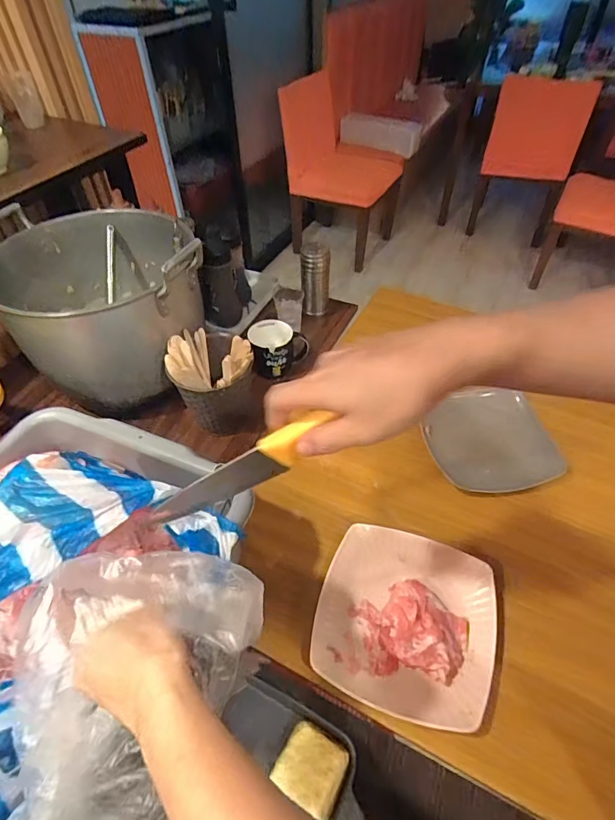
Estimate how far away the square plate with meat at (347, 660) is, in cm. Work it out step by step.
Endpoints: (315, 607), (496, 655)
Actual size ≈ 23.4 cm
Size in pixels = √((496 − 315)² + (655 − 607)²) = 187 px
Focal length ≈ 440 px
Depth = focal length × actual size ÷ size in pixels = 440 × 23.4 ÷ 187 = 55.1 cm
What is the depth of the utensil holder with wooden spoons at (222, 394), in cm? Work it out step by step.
Endpoints: (215, 332), (215, 434)
Actual size ≈ 17.9 cm
Size in pixels = 434 − 332 = 102 px
Depth = focal length × actual size ÷ size in pixels = 440 × 17.9 ÷ 102 = 77.2 cm
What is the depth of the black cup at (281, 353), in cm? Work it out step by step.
Endpoints: (250, 344), (308, 344)
Actual size ≈ 11.5 cm
Size in pixels = 308 − 250 = 58 px
Depth = focal length × actual size ÷ size in pixels = 440 × 11.5 ÷ 58 = 87.2 cm
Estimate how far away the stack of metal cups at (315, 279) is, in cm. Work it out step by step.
Endpoints: (315, 241), (315, 317)
Actual size ≈ 16.7 cm
Size in pixels = 317 − 241 = 76 px
Depth = focal length × actual size ÷ size in pixels = 440 × 16.7 ÷ 76 = 96.7 cm
